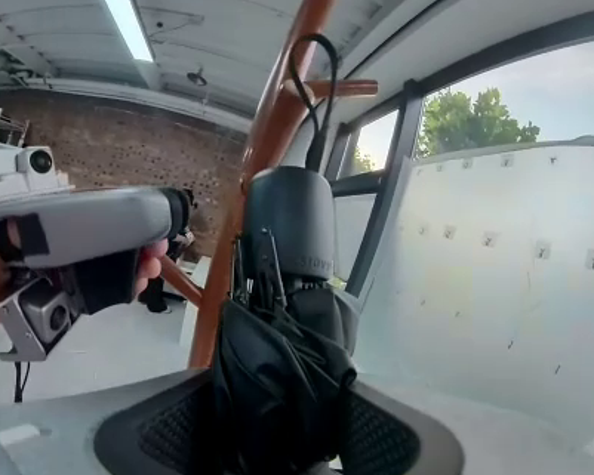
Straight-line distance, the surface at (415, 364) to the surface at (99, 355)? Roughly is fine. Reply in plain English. They're about 2.5 m apart.
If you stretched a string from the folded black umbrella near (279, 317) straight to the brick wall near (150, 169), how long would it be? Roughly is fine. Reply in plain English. About 3.3 m, straight-line.
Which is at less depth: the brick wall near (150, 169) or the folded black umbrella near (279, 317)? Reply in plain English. The folded black umbrella is closest.
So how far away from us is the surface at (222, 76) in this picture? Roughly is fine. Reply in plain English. It's roughly 2.2 m from the lens.
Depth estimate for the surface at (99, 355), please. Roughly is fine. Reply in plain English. Maybe 1.4 m.
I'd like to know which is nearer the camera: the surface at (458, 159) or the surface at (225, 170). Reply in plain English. Pretty sure it's the surface at (458, 159).
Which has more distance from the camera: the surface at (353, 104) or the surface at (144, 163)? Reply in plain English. It would be the surface at (144, 163).
